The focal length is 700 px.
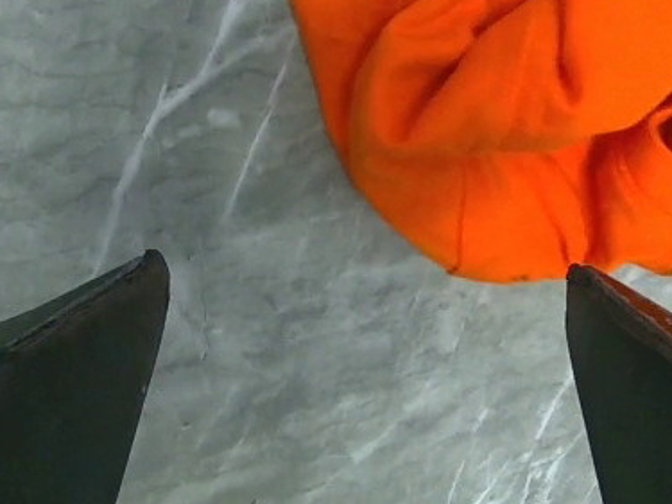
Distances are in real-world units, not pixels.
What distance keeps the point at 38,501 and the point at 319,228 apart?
0.429ft

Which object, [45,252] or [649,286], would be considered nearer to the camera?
[45,252]

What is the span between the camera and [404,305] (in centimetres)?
24.7

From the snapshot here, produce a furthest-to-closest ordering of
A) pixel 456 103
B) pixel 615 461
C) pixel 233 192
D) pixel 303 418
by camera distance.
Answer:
1. pixel 303 418
2. pixel 233 192
3. pixel 456 103
4. pixel 615 461

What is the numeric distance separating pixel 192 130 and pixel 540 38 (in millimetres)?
97

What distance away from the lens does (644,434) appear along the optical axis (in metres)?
0.102

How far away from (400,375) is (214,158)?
10.9 centimetres

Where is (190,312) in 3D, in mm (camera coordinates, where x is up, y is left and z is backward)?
(-18, 43, -216)

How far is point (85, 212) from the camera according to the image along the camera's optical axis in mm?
192

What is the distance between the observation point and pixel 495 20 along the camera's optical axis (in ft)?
0.641

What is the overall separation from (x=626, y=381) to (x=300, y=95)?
127 mm

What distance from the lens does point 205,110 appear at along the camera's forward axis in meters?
0.194

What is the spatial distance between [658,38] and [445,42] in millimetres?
61

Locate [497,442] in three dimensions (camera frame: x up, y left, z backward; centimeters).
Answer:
(-7.9, -6.7, -29.4)

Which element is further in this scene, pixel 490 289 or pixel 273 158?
pixel 490 289

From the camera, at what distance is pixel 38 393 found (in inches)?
4.00

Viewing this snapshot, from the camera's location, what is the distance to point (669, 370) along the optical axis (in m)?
0.092

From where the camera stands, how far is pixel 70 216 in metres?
0.191

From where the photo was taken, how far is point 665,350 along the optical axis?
0.095 m

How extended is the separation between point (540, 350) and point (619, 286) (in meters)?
0.164

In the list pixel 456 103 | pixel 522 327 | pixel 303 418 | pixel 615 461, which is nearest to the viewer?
pixel 615 461

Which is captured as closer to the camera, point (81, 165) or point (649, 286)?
point (81, 165)

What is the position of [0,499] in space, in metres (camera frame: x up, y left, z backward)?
(-0.031, 0.042, -0.094)
